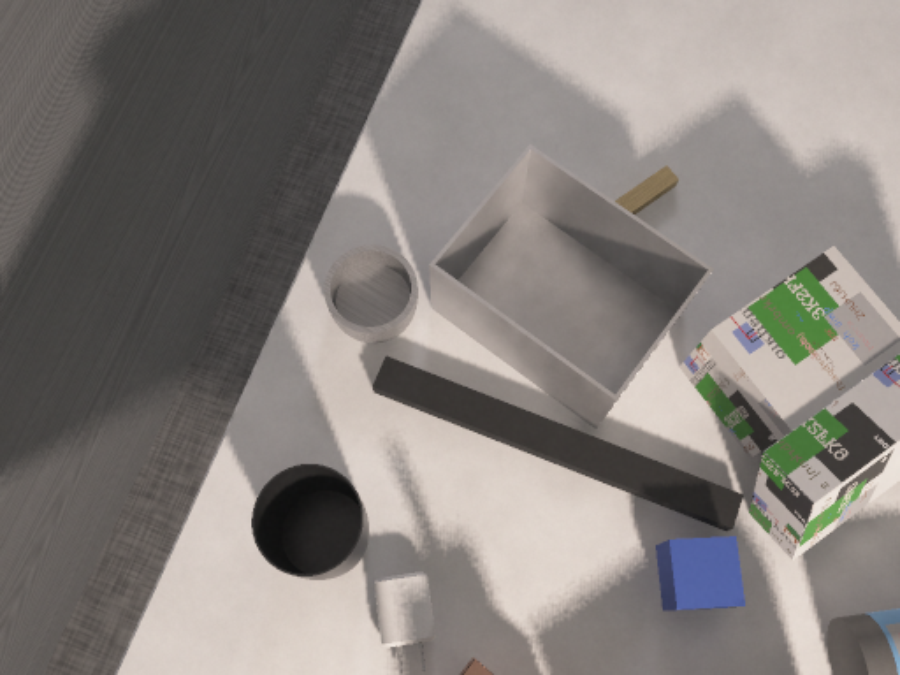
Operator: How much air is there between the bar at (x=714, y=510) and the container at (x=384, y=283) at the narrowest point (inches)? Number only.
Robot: 0.4
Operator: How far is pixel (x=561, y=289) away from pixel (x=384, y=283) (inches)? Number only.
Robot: 4.4
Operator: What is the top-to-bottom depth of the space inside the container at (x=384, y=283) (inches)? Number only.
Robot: 0.8
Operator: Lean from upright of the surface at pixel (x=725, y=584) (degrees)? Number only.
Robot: 90
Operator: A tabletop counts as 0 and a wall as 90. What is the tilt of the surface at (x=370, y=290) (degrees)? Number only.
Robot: 0
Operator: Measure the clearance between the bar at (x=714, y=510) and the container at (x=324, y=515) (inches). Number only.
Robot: 2.4
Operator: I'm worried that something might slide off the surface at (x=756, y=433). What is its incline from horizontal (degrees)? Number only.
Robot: 90
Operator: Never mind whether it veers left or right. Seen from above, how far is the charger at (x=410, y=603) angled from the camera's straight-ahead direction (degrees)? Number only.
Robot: 8
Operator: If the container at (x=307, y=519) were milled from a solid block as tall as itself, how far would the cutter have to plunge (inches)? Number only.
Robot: 2.8
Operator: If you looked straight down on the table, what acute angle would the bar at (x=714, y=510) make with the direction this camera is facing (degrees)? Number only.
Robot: 68
